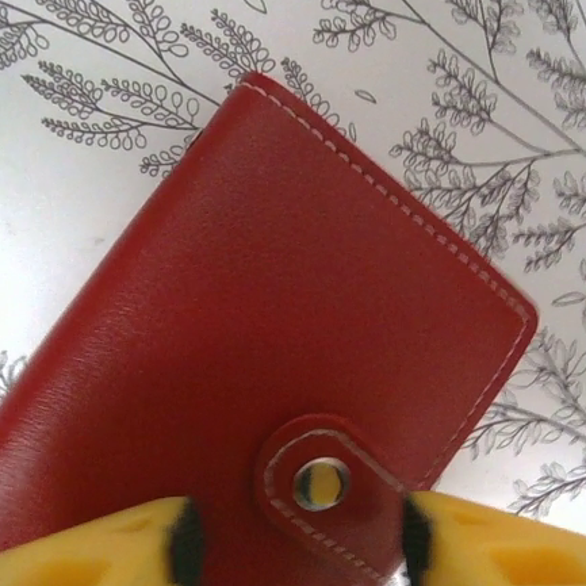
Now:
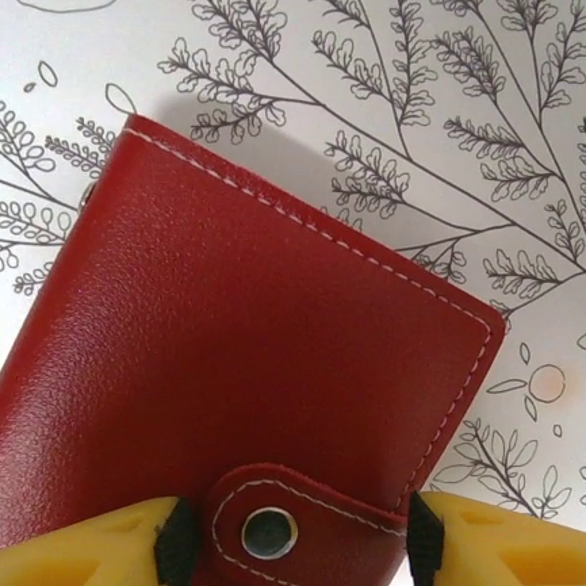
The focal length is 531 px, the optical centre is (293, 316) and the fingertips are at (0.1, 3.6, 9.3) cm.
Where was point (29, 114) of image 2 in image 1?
[167, 0]
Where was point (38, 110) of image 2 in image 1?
out of view
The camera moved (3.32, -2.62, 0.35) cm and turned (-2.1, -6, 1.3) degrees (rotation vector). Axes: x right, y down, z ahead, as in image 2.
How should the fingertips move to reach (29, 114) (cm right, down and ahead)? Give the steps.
In image 1: (167, 0)
Lens distortion: small
Corrected for the turn = (167, 0) rotated by (2.1, 6, -1.3) degrees = (215, -18)
Parallax in x = 215 − 29 = 186 px
Pixels from centre = 215 − 293 = -78 px
Depth = (focal length × move right − pixels from centre × move ahead) ÷ parallax = (531 × 3.32 − (-78) × 0.35) ÷ 186 = (1762.92 − (-27.3)) ÷ 186 = 1790.22 ÷ 186 = 9.6 cm
Right of the camera = (x − centre x) × depth ÷ focal length = (29 − 293) × 9.6 ÷ 531 = -4.8 cm
Down from the camera = (y − centre y) × depth ÷ focal length = (114 − 316) × 9.6 ÷ 531 = -3.7 cm
Offset = (right, down, depth) − fingertips = (-4.8, -3.7, 9.6) − (0.1, 3.6, 9.3) = (-4.9, -7.3, 0.3) cm
Would closing now pinch that exact spot? no
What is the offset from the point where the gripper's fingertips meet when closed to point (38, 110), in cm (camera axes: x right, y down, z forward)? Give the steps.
In image 1: out of view, so can't triangulate
Depth by eye ≈ 9.5 cm
Right of the camera = (x − centre x) × depth ÷ focal length = (38 − 293) × 9.5 ÷ 531 = -4.6 cm
Down from the camera = (y − centre y) × depth ÷ focal length = (110 − 316) × 9.5 ÷ 531 = -3.7 cm
Offset = (right, down, depth) − fingertips = (-4.6, -3.7, 9.5) − (0.1, 3.6, 9.3) = (-4.7, -7.3, 0.2) cm
Would closing now pinch that exact spot? no
